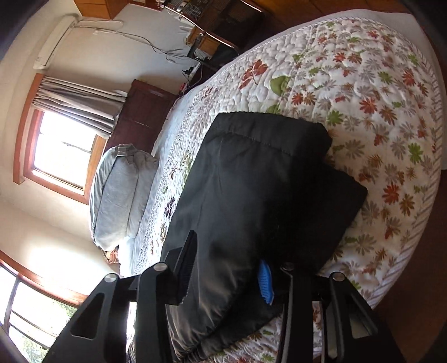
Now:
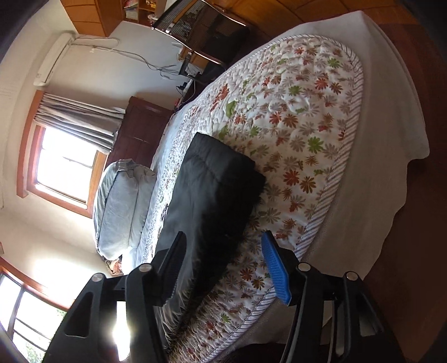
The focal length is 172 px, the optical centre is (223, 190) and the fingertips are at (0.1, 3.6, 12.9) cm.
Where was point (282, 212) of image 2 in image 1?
[378, 241]
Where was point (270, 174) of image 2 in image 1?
[368, 186]
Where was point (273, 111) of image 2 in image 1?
[363, 97]
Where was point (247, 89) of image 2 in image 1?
[305, 63]
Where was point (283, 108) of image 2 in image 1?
[376, 96]
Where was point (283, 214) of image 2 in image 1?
[378, 243]
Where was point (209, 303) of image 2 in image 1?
[247, 341]
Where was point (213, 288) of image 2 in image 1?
[259, 329]
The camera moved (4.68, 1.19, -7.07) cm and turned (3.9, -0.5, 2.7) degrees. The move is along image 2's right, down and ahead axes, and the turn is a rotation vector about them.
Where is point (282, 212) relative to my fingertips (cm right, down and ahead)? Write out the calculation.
In image 1: (378, 241)
Lens distortion: too large to triangulate
Depth by eye ≈ 13.6 cm
Right of the camera ≈ 4.9 cm
Down from the camera ≈ 1.9 cm
From the fingertips = (right, down, depth) − fingertips = (4.9, 1.9, 13.6) − (0.1, 3.6, 12.9) = (4.8, -1.7, 0.7) cm
Between the fingers? maybe
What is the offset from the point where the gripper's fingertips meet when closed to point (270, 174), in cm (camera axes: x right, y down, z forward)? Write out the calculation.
In image 1: (368, 186)
Lens distortion: too large to triangulate
Depth by eye ≈ 15.0 cm
Right of the camera ≈ 4.3 cm
Down from the camera ≈ -1.4 cm
From the fingertips = (right, down, depth) − fingertips = (4.3, -1.4, 15.0) − (0.1, 3.6, 12.9) = (4.2, -5.0, 2.1) cm
Between the fingers? no
